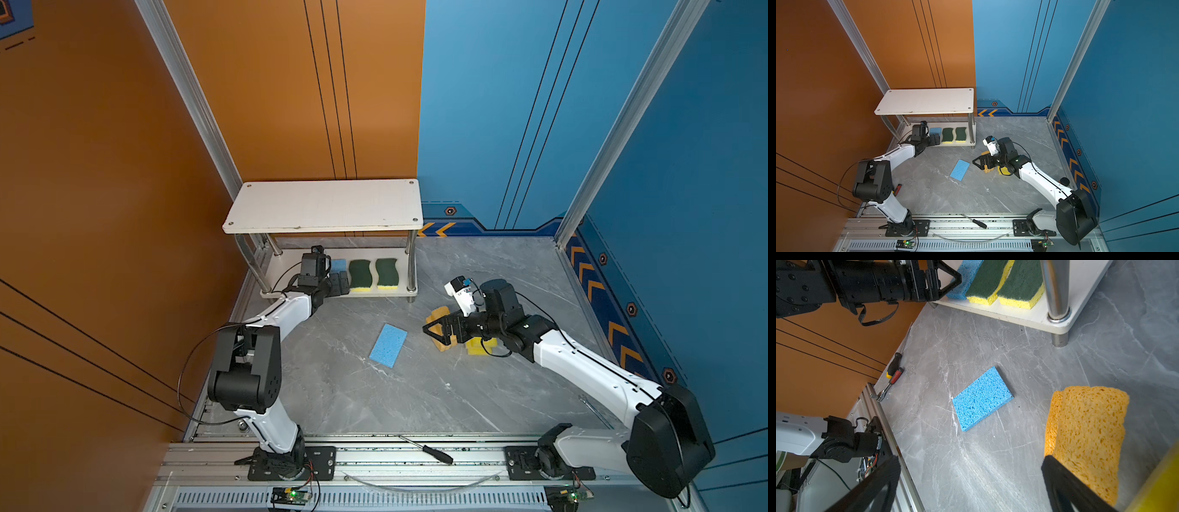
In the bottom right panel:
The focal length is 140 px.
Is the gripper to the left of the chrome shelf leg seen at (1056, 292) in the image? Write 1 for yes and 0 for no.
1
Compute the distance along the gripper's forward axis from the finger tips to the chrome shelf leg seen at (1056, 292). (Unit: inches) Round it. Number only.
5
